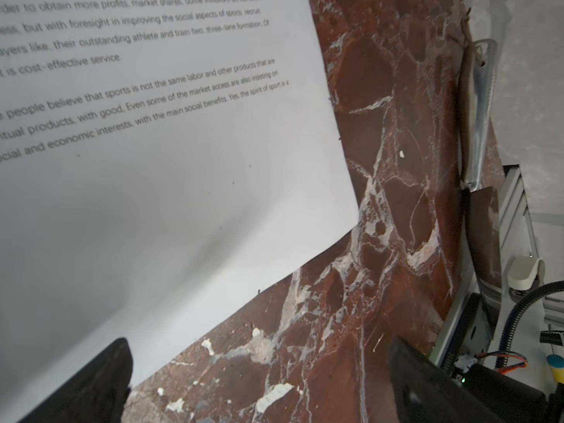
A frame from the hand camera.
**Question:** If I'm looking through this camera, how far away is the spot at pixel [160, 93]?
**Answer:** 115 millimeters

**Question:** The spot at pixel [188, 243] — depth?
**Answer:** 126 millimeters

**Question:** Along the viewing direction, how far away is the spot at pixel [404, 192]?
**Answer:** 244 millimeters

